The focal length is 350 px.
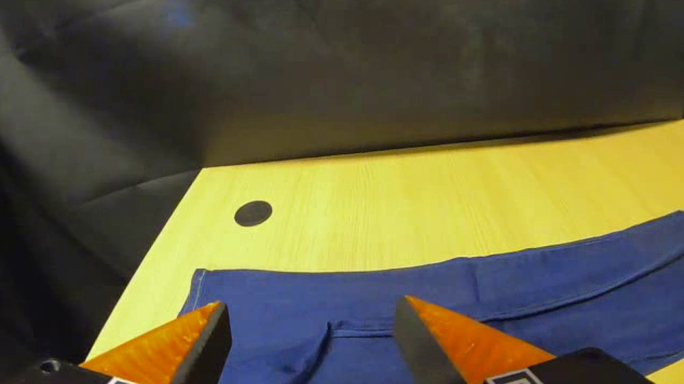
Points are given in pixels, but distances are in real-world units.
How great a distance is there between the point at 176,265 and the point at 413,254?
295 mm

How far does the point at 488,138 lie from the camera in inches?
20.98

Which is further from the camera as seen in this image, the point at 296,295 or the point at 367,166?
the point at 367,166

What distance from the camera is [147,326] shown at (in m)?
0.314

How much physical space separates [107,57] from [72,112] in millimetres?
140

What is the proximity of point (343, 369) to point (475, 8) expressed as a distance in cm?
47.1

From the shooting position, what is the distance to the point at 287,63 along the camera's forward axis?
1.371 ft

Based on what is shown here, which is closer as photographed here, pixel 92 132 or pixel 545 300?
pixel 545 300

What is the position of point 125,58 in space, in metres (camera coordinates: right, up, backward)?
(-0.305, 0.211, -0.385)

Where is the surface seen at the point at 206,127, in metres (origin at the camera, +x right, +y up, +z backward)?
(-0.209, 0.111, -0.495)

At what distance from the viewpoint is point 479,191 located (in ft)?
1.482

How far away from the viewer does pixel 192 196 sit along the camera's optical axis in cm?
53.6

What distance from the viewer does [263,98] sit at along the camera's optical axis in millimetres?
460

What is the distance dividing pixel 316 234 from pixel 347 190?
0.102m

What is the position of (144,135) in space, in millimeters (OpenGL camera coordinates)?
(-323, 101, -491)

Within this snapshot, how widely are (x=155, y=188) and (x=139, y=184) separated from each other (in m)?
0.033

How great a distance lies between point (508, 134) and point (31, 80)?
802 mm

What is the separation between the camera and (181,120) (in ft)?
1.569

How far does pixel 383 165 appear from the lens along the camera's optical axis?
533 mm

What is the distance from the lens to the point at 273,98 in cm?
46.0

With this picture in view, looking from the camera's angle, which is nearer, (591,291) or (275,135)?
(591,291)
